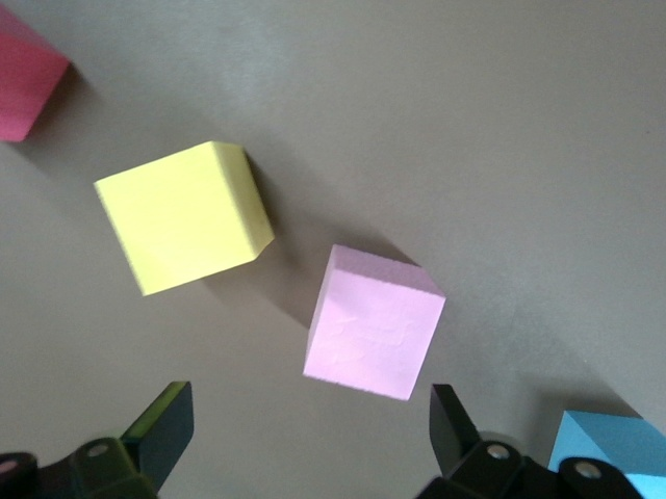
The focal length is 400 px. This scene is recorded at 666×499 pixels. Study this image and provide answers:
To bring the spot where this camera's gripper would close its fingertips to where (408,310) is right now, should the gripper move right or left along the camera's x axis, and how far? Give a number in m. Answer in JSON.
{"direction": "right", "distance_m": 0.047}

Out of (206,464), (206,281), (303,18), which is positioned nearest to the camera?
(303,18)

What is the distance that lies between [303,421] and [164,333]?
11.5cm

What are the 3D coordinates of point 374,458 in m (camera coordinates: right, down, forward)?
(0.028, 0.151, 0.295)

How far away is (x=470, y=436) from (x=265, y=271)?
17.6 centimetres

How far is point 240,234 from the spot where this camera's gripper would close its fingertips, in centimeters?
8.6

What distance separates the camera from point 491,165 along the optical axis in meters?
0.248

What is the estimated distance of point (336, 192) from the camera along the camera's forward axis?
253 mm

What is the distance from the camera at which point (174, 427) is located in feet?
0.444

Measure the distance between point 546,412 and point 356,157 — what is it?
0.224 meters

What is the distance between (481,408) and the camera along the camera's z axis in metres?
0.285

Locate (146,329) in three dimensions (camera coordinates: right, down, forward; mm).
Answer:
(-130, 51, 274)

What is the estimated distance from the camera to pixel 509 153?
0.247 metres

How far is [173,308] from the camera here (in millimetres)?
270

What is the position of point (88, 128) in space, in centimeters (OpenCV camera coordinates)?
(-15.2, -7.7, 24.6)

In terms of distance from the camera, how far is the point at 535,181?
0.820 feet

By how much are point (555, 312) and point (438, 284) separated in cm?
8.2

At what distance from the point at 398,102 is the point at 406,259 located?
0.319 feet

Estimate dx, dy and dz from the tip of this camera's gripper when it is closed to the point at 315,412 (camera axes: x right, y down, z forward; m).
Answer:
(-0.004, 0.051, 0.122)

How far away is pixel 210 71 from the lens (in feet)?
0.781

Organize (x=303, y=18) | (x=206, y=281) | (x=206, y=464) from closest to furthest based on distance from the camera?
(x=303, y=18) → (x=206, y=281) → (x=206, y=464)

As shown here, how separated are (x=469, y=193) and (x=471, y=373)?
0.408ft

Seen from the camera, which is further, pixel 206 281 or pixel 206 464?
pixel 206 464

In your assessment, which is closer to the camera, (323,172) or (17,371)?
(323,172)

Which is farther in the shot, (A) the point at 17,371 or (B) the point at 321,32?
(A) the point at 17,371

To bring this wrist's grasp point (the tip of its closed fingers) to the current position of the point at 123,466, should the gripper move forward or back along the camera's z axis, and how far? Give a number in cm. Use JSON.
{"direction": "back", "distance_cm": 6.8}

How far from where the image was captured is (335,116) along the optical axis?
24.3cm
